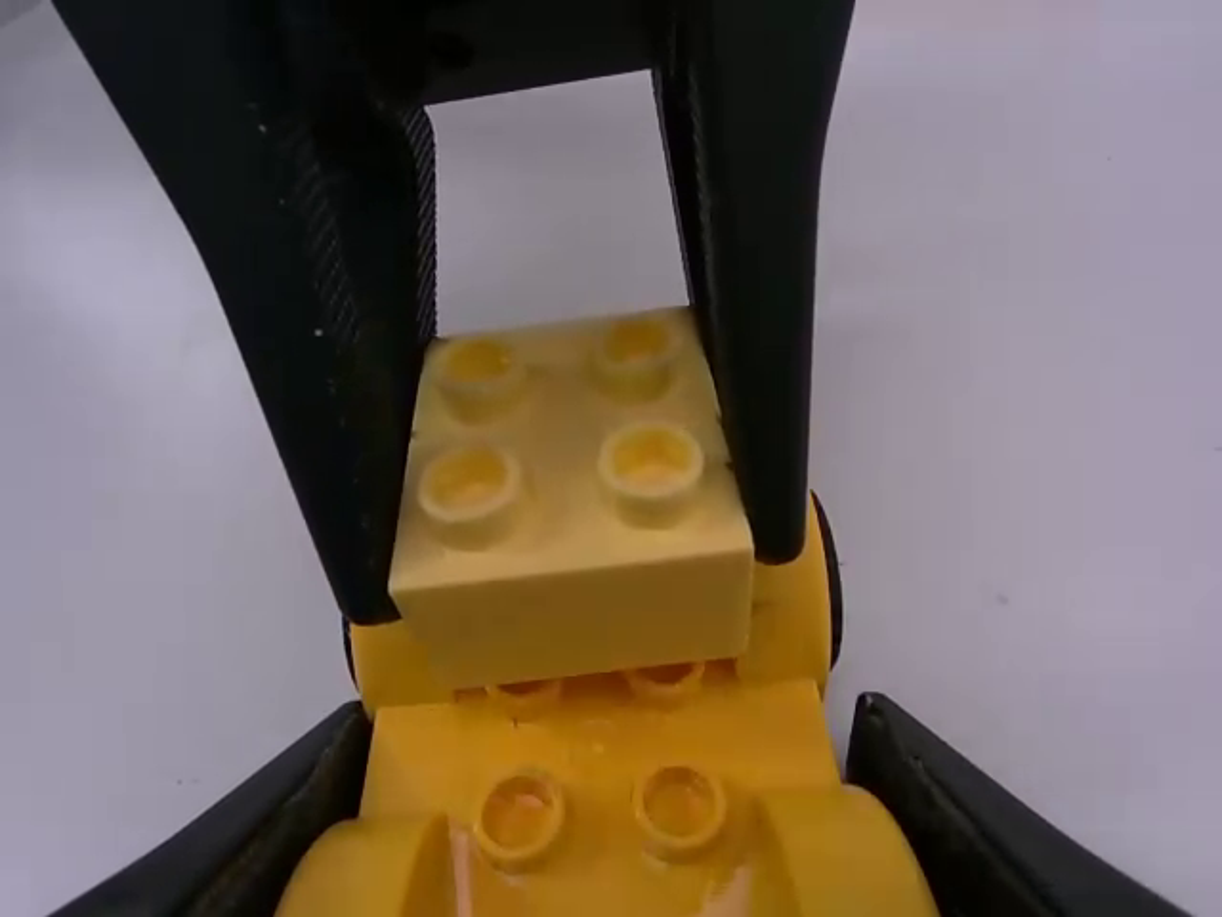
Do you know how wide the pale brick is? Measure in centimetres.
around 3.3 cm
The pale brick — depth? Measure in centimetres.
around 7.5 cm
